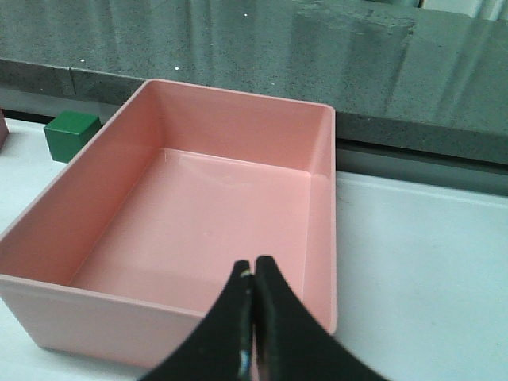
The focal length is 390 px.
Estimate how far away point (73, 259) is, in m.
0.369
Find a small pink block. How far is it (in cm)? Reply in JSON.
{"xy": [4, 131], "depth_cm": 54.1}
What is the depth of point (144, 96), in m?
0.480
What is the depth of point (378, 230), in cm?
46.3
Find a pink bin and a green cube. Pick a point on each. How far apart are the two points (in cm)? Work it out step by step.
Pink bin: pixel (202, 178), depth ≈ 50.8 cm
Green cube: pixel (69, 131), depth ≈ 49.3 cm
Difference in the image plane ≈ 17.5 cm
Depth difference = 50.8 − 49.3 = 1.5 cm
Straight-line distance = √(difference in the image plane² + depth difference²) = √(17.5² + 1.5²) = 17.6 cm
